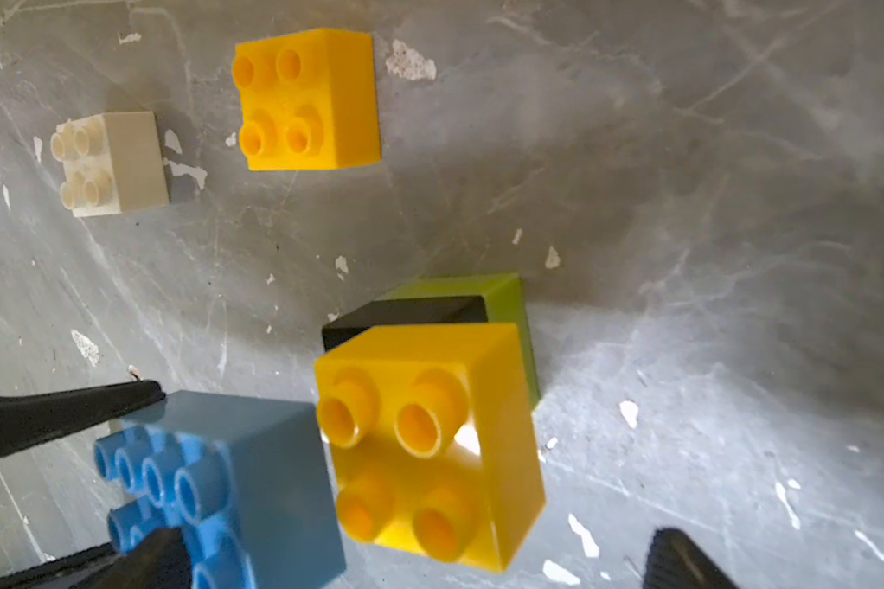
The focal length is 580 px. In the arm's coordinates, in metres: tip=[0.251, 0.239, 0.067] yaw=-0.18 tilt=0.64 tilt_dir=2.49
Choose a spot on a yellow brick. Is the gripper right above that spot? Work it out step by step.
Yellow brick: pixel (428, 442)
Going straight down, the gripper lands at: (414, 555)
Error right in the picture ≈ 0.003 m
Error up in the picture ≈ 0.020 m
Picture right, in the arm's axes = (cos(yaw), sin(yaw)) = (cos(-0.18), sin(-0.18)) = (0.984, -0.179)
Picture up, in the arm's axes = (-sin(yaw), cos(yaw)) = (0.179, 0.984)
Move = error right · picture right + error up · picture up = 0.003 · (0.984, -0.179) + 0.020 · (0.179, 0.984) = (0.007, 0.019) m
Target = tip + move = (0.251, 0.239) + (0.007, 0.019) = (0.258, 0.258) m
Length of the move = √(0.007² + 0.019²) = 0.02025 m
Lined up (within 0.02 m)? 0.02025 ≥ 0.02, so no
